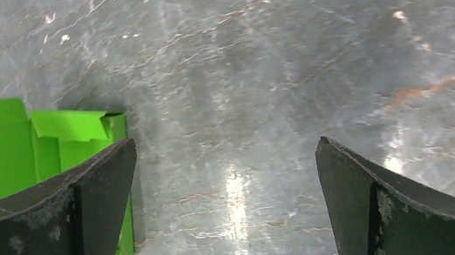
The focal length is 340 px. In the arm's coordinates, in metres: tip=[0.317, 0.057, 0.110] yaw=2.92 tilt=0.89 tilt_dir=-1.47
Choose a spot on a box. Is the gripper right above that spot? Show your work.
Box: at (5, 150)
Where the gripper would land: (275, 122)
Offset right in the picture ≈ -0.202 m
Offset up in the picture ≈ -0.024 m
Picture right, in the arm's axes = (cos(yaw), sin(yaw)) = (cos(2.92), sin(2.92)) = (-0.976, 0.220)
Picture up, in the arm's axes = (-sin(yaw), cos(yaw)) = (-0.220, -0.976)
Move = offset right · picture right + offset up · picture up = -0.202 · (-0.976, 0.220) + (-0.024) · (-0.220, -0.976) = (0.202, -0.021) m
Target = tip + move = (0.317, 0.057) + (0.202, -0.021) = (0.519, 0.036) m
Length of the move = √(0.202² + (-0.021)²) = 0.203 m
Lined up (within 0.02 m)? 0.203 ≥ 0.02, so no
